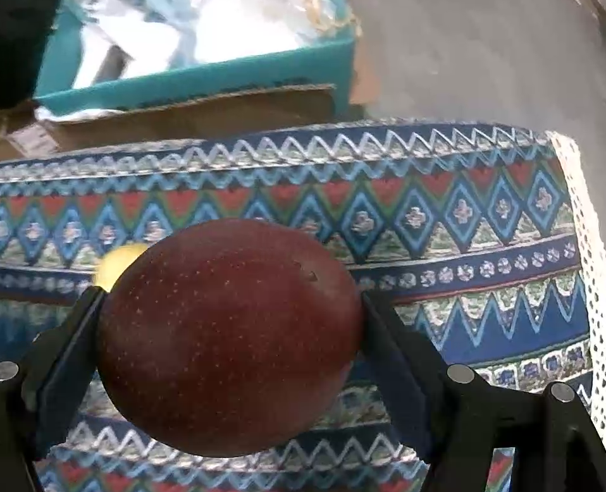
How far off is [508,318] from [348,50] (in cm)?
28.0

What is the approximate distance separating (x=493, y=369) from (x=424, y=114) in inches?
25.26

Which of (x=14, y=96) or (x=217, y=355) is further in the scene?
(x=14, y=96)

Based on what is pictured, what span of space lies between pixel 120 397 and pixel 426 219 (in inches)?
8.78

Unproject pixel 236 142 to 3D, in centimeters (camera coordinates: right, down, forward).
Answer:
(-4.7, -7.3, 26.7)

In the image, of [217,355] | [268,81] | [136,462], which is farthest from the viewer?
[268,81]

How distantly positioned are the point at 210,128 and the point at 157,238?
0.198 m

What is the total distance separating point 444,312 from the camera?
0.820ft

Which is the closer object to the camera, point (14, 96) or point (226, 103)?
point (226, 103)

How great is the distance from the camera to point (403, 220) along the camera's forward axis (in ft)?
0.859

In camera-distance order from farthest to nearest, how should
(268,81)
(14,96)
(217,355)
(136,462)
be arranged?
(14,96), (268,81), (136,462), (217,355)

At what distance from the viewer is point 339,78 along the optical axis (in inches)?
15.12

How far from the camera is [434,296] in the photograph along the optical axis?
0.833 ft

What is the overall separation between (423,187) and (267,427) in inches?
8.31

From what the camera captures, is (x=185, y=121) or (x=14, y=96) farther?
(x=14, y=96)

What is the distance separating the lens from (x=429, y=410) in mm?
74

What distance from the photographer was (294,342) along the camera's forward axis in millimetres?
90

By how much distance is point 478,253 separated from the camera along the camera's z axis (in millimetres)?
256

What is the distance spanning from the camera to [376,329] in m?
0.104

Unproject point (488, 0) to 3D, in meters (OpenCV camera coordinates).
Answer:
(0.590, -0.685, 0.898)

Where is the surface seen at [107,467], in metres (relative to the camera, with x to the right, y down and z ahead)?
(-0.124, 0.159, 0.214)

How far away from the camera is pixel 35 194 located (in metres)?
0.255
